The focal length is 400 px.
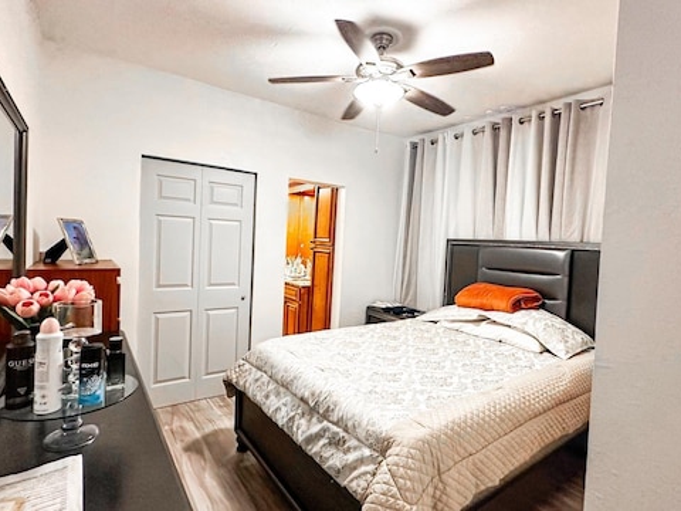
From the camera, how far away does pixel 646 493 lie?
61 centimetres

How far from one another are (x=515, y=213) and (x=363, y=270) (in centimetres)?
165

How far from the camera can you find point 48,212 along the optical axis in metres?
2.68

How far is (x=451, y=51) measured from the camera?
2476 mm

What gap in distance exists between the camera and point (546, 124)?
3.13m

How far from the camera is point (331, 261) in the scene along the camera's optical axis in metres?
4.29

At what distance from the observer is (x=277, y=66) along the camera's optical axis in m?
2.80

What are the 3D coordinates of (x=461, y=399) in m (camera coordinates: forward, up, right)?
(1.74, -0.64, 0.54)

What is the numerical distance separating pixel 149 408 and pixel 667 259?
4.49 feet

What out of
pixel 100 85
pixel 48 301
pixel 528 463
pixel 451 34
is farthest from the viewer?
pixel 100 85

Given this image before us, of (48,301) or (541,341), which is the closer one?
(48,301)

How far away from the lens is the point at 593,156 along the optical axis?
2.88m

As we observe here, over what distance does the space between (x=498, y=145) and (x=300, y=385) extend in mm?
2818

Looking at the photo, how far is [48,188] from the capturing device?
2.68 metres

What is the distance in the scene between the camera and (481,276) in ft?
11.6

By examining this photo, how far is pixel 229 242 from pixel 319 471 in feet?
7.09

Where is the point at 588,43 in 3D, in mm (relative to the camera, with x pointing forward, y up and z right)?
(2263, 1243, 1454)

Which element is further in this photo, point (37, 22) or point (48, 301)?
point (37, 22)

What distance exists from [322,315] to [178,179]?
2.05 meters

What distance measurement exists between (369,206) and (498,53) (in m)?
2.07

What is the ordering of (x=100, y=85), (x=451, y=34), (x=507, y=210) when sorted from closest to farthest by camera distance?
(x=451, y=34), (x=100, y=85), (x=507, y=210)

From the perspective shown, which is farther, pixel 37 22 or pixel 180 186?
pixel 180 186

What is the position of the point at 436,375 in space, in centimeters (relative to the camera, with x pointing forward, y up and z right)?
(206, -63, 51)
